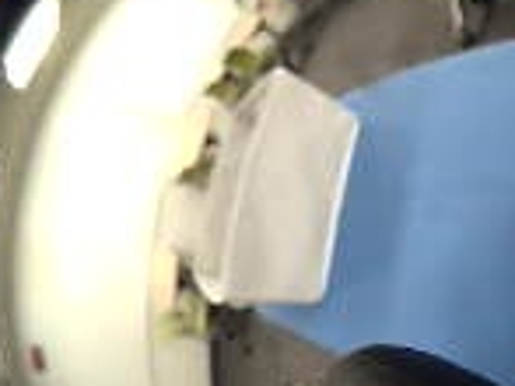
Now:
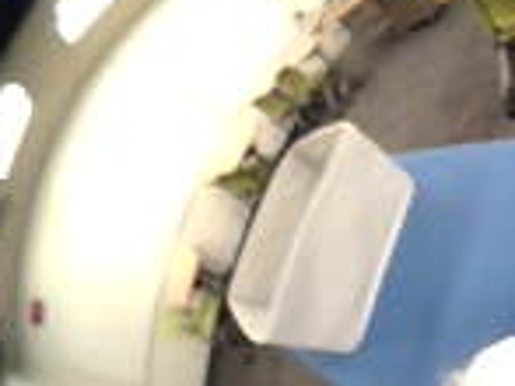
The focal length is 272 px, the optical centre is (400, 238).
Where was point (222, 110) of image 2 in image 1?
[174, 110]
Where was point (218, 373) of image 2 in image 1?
[222, 369]
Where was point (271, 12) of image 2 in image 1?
[211, 2]
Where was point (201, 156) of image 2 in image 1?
[161, 156]
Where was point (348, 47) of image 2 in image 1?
[295, 18]
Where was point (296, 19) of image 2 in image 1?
[236, 0]
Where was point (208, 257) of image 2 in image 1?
[185, 255]
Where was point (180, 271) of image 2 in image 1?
[162, 276]
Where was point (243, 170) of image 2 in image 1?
[206, 160]
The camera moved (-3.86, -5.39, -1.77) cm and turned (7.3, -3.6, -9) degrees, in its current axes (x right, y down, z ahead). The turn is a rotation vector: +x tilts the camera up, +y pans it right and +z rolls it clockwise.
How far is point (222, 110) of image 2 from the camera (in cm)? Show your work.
In image 1: (174, 110)
Lens distortion: too large to triangulate
Depth by eye ~ 248.9 cm
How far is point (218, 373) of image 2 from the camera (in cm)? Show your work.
In image 1: (222, 369)
Lens distortion: too large to triangulate
Depth by eye ~ 223.5 cm
